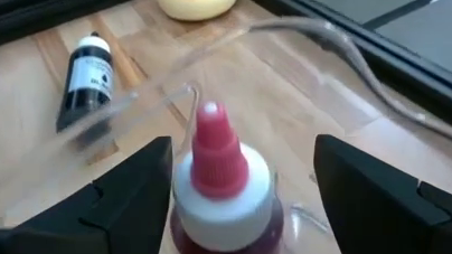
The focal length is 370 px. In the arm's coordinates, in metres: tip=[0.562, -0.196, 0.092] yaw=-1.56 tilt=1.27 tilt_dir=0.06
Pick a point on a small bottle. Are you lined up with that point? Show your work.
Small bottle: at (222, 197)
Spot straight below the gripper: (252, 158)
Gap right in the image ≈ -0.009 m
Gap up in the image ≈ -0.017 m
Image right, in the arm's axes = (cos(yaw), sin(yaw)) = (cos(-1.56), sin(-1.56)) = (0.011, -1.000)
Image up, in the arm's axes = (-sin(yaw), cos(yaw)) = (1.000, 0.011)
Move = gap right · image right + gap up · image up = -0.009 · (0.011, -1.000) + (-0.017) · (1.000, 0.011) = (-0.017, 0.009) m
Target = tip + move = (0.562, -0.196) + (-0.017, 0.009) = (0.545, -0.187) m
Length of the move = √((-0.017)² + 0.009²) = 0.019 m
Lined up (within 0.02 m)? 0.019 < 0.02, so yes
